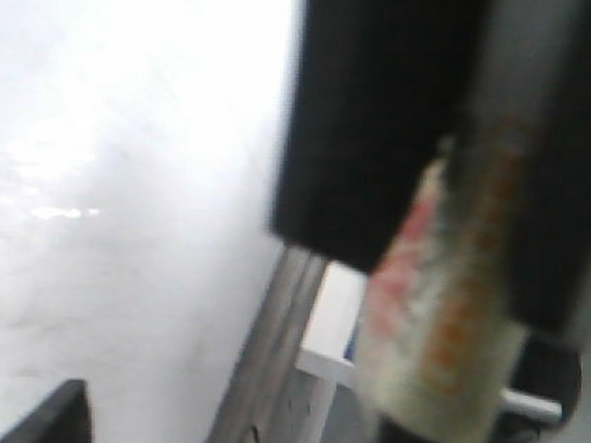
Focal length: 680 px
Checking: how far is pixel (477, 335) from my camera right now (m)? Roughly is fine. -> Looks like 0.09 meters.
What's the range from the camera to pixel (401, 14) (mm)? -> Maybe 71 millimeters.
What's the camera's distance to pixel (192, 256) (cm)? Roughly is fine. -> That's 24 centimeters.
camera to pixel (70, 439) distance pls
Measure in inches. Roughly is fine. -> The depth is 4 inches.
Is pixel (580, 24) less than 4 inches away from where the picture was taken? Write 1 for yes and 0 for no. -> 1
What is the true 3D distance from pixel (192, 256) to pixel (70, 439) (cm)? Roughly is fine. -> 14 centimeters
